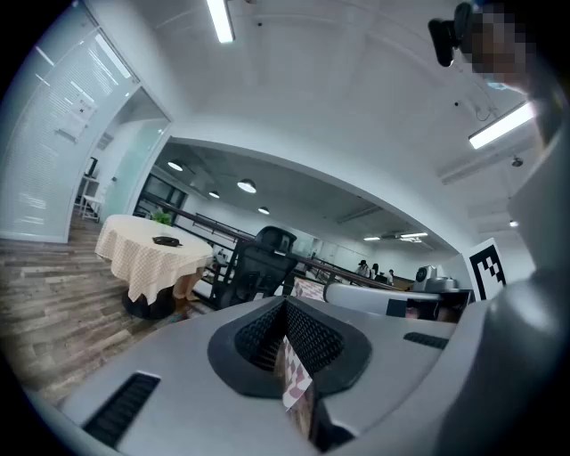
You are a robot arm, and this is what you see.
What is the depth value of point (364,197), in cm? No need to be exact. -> 175 cm
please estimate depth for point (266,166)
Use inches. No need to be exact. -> 172 in
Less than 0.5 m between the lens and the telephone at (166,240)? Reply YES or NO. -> NO
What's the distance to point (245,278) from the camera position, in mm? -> 934 mm
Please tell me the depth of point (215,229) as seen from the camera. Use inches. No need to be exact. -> 64 in
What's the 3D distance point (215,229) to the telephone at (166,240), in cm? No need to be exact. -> 88 cm
